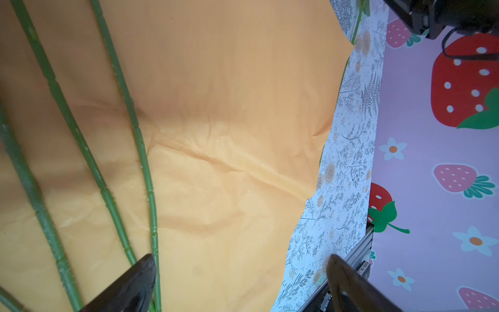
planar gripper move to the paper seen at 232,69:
left by 0.8 cm / up by 8.7 cm
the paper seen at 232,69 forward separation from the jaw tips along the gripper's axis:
14.2 cm
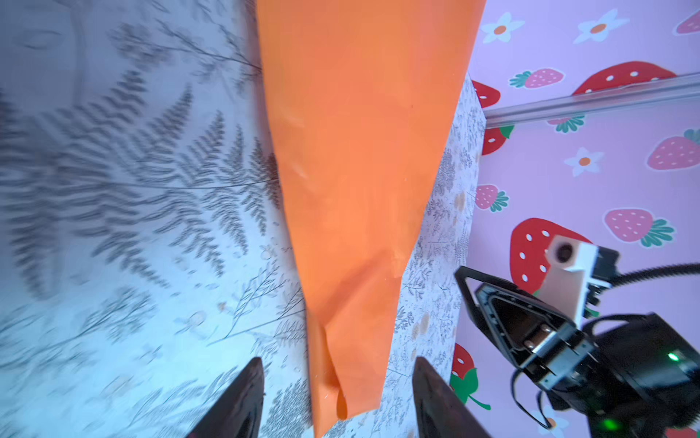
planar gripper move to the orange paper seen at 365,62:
right by 2.4 cm / up by 11.2 cm
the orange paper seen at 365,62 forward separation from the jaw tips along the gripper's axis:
17.1 cm
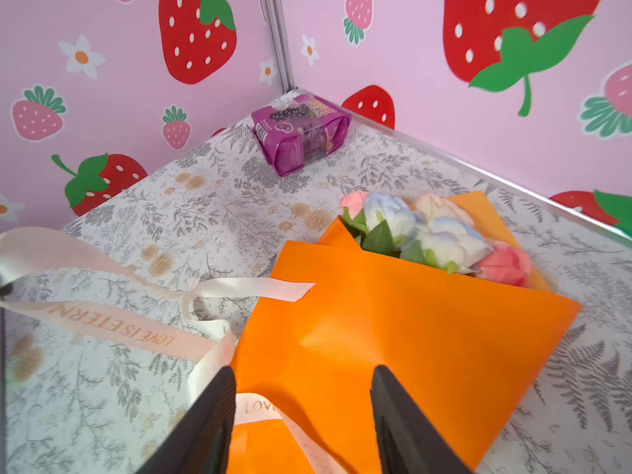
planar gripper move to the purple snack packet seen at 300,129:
right by 0.2 cm / up by 2.5 cm
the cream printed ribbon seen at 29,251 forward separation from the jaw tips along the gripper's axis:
4.7 cm
